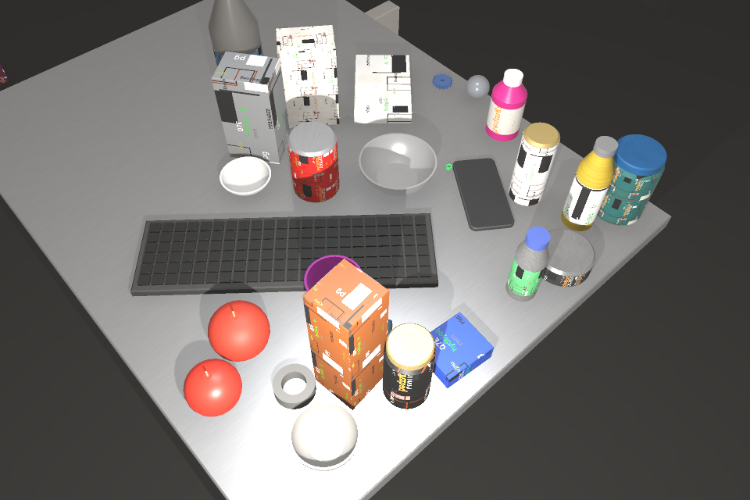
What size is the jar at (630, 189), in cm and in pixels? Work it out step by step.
Real size ≈ 13.7 cm
Opposite edges: (621, 225), (646, 136)
Apparent size = √((646 − 621)² + (225 − 136)²) = 92 px
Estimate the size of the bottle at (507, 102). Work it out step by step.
Real size ≈ 12.3 cm
Opposite edges: (499, 140), (515, 69)
Apparent size = √((515 − 499)² + (140 − 69)²) = 73 px
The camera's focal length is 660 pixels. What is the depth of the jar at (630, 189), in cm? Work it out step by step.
Distance = focal length × real size / apparent size = 660 × 13.7 / 92 = 98.3 cm
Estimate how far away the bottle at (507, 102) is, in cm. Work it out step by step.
Distance = focal length × real size / apparent size = 660 × 12.3 / 73 = 111.2 cm
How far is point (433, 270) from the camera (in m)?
0.942
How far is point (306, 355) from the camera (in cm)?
87.5
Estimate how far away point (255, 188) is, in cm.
104.8
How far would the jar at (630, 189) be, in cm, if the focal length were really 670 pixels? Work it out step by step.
Distance = focal length × real size / apparent size = 670 × 13.7 / 92 = 99.8 cm
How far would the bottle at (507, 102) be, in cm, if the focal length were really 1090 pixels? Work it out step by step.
Distance = focal length × real size / apparent size = 1090 × 12.3 / 73 = 183.7 cm
